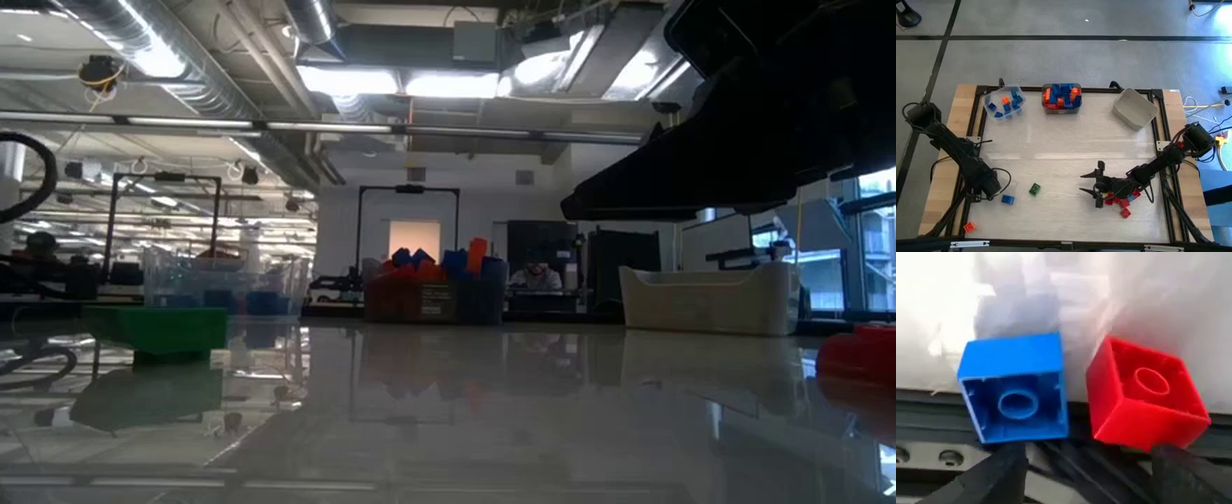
[request] Measure the straight-line distance from the surface at (1075, 367) to the blue block located at (1014, 387). Report lengths in millimeters.
[reply] 30
[request] Tell me the distance from the viewpoint to the red block located at (1146, 406). Report lengths in millimeters.
[reply] 84
[request] Find the distance between the surface at (1169, 423) and the camera. Report lengths in millimeters.
[reply] 89
[request] Q: distance between the red block located at (1146, 406) and the surface at (1173, 391)? Report lengths in millimeters.
[reply] 23
[request] What distance is the blue block located at (1014, 387) from the camera at? Report lengths in millimeters.
[reply] 92
[request] Distance of the surface at (1114, 456) relative to the surface at (1113, 278)? Report lengths in millimeters.
[reply] 58
